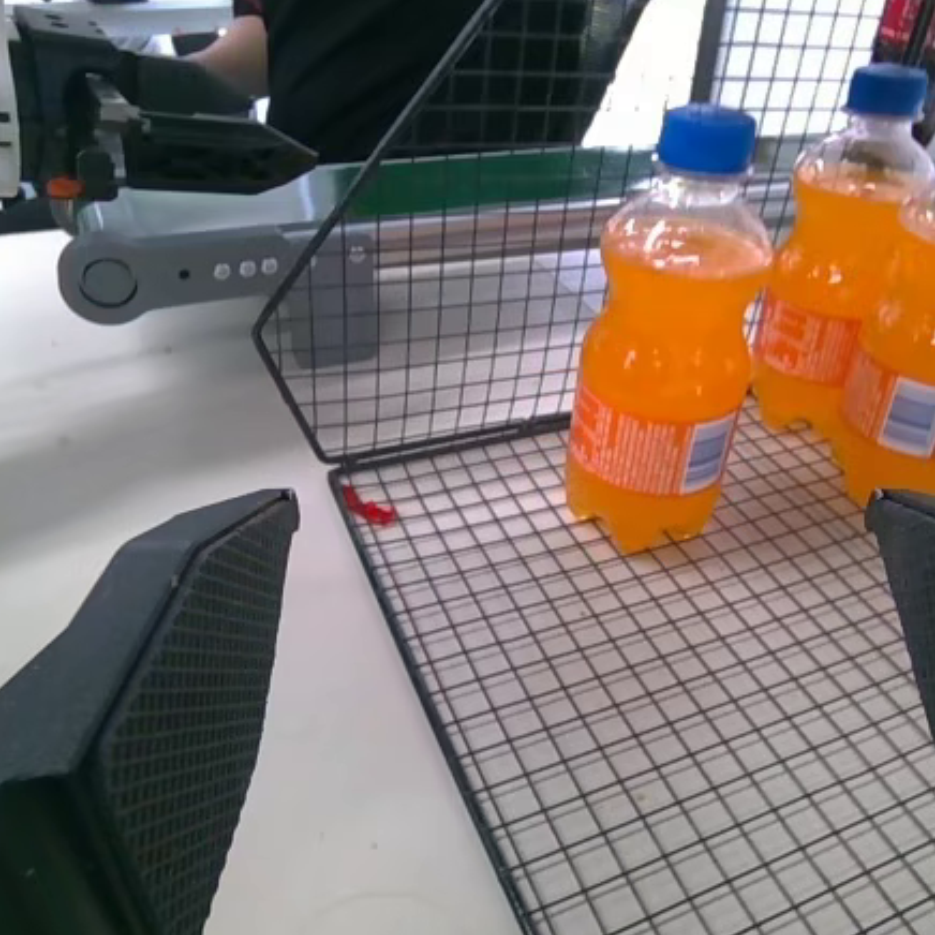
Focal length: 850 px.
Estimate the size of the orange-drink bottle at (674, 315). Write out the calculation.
Real span ~ 16.2 cm
Edge pixels: (633, 551), (711, 105)
Span in the image = sqrt((711 - 633)**2 + (551 - 105)**2) = 453 px
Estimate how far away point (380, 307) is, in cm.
47.3
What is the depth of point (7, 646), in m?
0.281
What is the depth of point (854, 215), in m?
0.348
